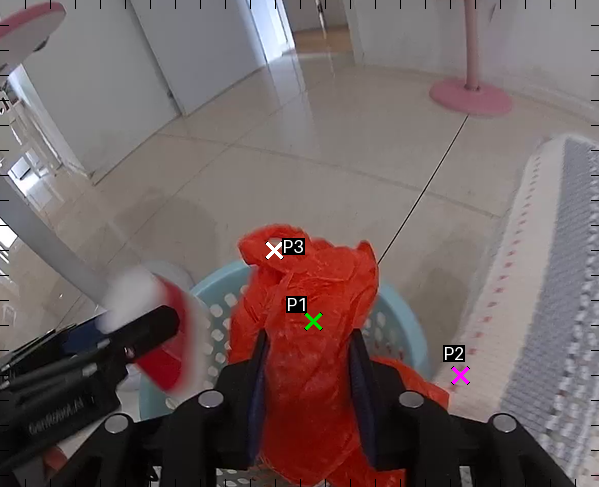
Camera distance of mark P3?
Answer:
About 0.15m from the camera.
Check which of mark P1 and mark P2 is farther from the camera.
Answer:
Mark P2 is deeper.
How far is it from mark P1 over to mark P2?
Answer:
My estimate is 0.11m.
